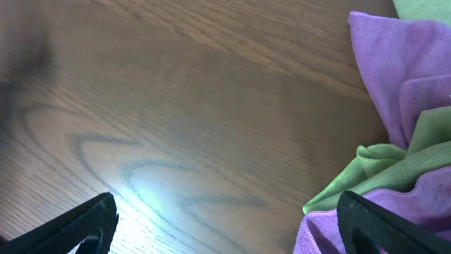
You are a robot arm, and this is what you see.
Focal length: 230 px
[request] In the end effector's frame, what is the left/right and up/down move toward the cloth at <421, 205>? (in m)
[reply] 0.193 meters to the right; 0.091 meters down
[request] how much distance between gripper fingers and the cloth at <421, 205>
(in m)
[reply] ~0.235 meters
